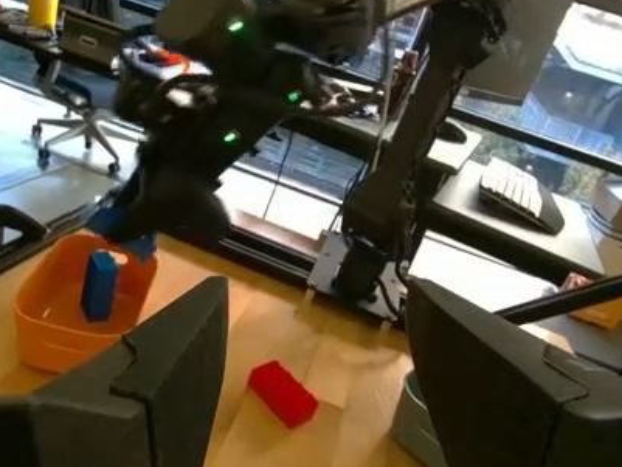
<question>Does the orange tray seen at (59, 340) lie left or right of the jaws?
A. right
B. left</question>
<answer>B. left</answer>
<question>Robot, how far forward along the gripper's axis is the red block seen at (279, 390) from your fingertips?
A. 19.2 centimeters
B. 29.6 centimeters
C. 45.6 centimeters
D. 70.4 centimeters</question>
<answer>B. 29.6 centimeters</answer>
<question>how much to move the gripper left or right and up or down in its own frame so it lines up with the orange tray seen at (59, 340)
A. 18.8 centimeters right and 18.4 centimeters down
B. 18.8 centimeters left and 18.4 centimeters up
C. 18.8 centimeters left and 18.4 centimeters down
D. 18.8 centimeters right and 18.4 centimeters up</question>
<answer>C. 18.8 centimeters left and 18.4 centimeters down</answer>
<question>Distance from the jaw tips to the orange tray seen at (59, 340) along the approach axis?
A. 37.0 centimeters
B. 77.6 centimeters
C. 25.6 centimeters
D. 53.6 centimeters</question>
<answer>C. 25.6 centimeters</answer>
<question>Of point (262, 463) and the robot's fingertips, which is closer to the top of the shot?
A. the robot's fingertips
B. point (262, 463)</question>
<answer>A. the robot's fingertips</answer>
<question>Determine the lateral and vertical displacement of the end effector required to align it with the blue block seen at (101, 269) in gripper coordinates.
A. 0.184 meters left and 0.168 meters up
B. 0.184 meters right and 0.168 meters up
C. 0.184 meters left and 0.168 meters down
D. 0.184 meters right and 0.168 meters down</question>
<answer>C. 0.184 meters left and 0.168 meters down</answer>
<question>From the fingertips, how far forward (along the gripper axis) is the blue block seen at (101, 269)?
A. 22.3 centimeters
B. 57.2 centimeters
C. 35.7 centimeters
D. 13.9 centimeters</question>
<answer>C. 35.7 centimeters</answer>
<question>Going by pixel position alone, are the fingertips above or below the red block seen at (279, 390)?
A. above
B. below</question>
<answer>A. above</answer>
